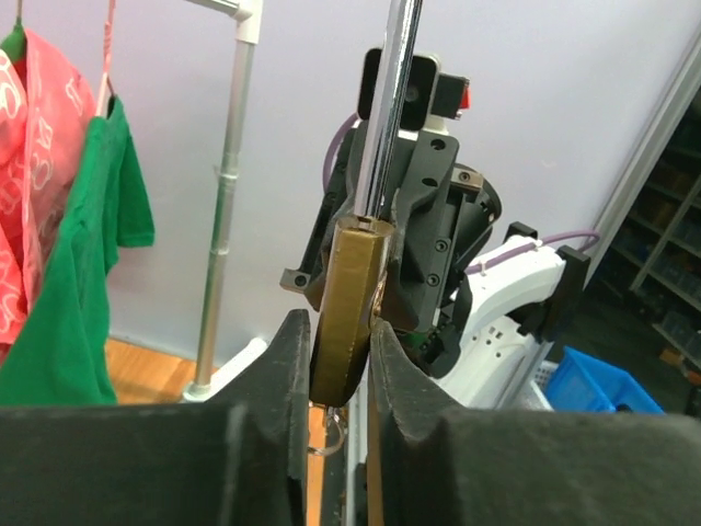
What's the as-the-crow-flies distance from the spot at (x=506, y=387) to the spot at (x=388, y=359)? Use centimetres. Approximately 85.5 cm.
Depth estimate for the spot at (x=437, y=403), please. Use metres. Looks like 0.081 m.
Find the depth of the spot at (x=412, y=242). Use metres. That's 0.219 m.
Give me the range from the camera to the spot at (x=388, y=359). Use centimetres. 10.6 cm from the camera.
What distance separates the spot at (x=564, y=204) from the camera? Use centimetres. 77.2 cm or so.
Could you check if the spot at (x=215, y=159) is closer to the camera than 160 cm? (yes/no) yes
